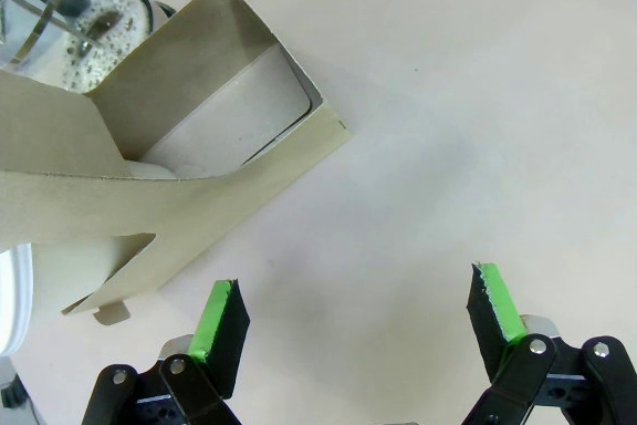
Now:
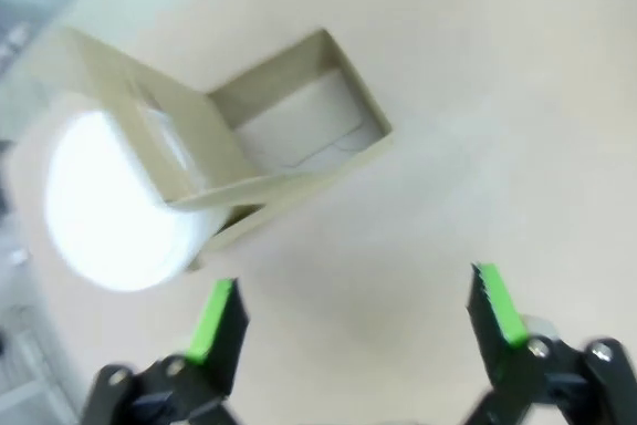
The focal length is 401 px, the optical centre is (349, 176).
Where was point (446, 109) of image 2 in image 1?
[426, 74]
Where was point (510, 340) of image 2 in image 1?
on the gripper
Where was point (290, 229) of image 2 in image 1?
[238, 259]
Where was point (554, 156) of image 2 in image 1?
[582, 122]
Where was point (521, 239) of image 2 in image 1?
[551, 241]
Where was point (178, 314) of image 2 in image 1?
hidden
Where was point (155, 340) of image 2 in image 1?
hidden
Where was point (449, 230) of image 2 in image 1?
[450, 240]
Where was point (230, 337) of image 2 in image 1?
on the gripper
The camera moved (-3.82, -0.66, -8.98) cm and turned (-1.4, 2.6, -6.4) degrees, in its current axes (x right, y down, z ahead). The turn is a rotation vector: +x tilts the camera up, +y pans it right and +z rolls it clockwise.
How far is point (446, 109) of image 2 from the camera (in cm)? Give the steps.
In image 1: (426, 74)
Lens distortion: small
Corrected for the turn = (426, 74) rotated by (1.4, -2.6, 6.4) degrees = (419, 73)
Parallax in y = 73 - 109 = -36 px
Pixels from centre = 73 - 176 = -103 px
Depth = (focal length * move down - pixels from centre * move ahead) / parallax = (401 * (-0.66) - (-103) * (-8.98)) / (-36) = (-264.66 - 924.94) / (-36) = -1189.6 / (-36) = 33.0 cm
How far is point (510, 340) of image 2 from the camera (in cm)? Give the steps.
In image 1: it moves with the camera, so can't triangulate
Depth ≈ 9.8 cm
